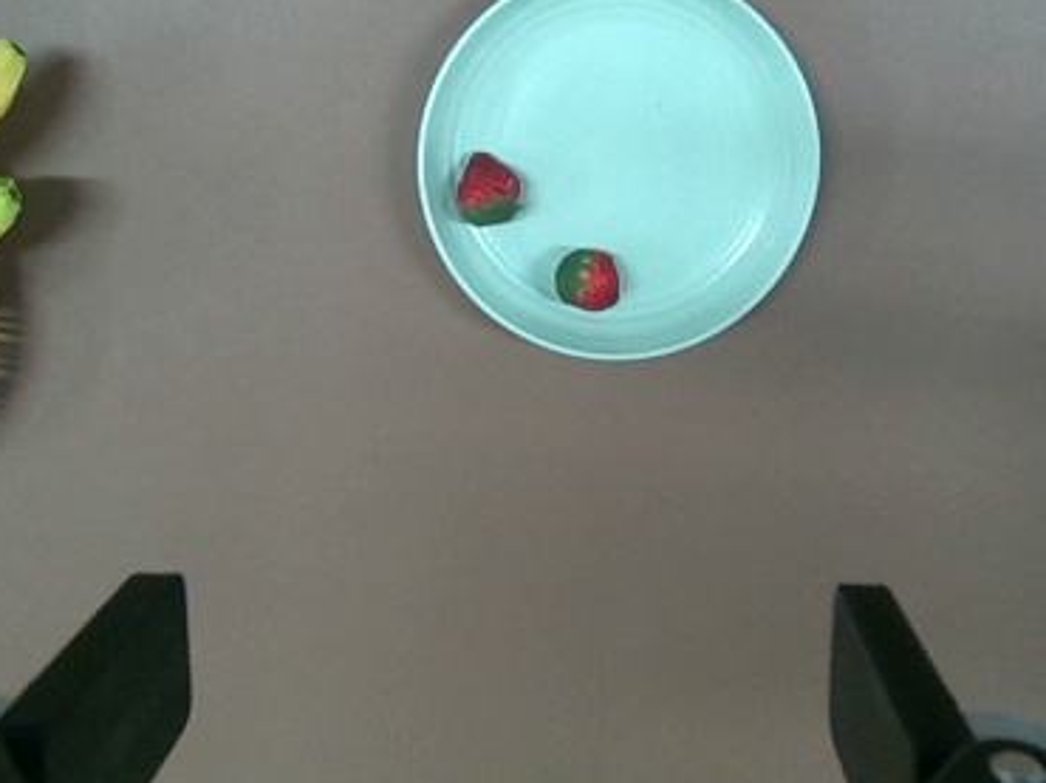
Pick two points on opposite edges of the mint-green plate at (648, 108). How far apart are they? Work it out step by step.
Real size ≈ 19.7 cm
Edge pixels: (419, 159), (818, 159)
Apparent size = 818 - 419 = 399 px
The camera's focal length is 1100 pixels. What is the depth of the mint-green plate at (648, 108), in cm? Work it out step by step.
Distance from the camera = focal length × real size / apparent size = 1100 × 19.7 / 399 = 54.3 cm
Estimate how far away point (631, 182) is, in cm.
56.3
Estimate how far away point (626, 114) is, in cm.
55.6
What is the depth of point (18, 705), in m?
0.116
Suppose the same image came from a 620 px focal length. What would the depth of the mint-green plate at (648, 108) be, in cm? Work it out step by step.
Distance from the camera = focal length × real size / apparent size = 620 × 19.7 / 399 = 30.6 cm
